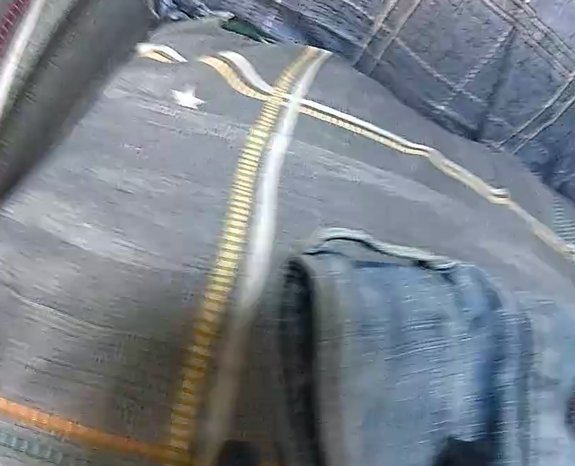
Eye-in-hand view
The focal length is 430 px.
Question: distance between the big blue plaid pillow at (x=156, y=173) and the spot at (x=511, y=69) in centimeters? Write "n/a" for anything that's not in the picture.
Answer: n/a

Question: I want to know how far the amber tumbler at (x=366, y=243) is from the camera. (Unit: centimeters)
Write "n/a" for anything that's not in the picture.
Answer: n/a

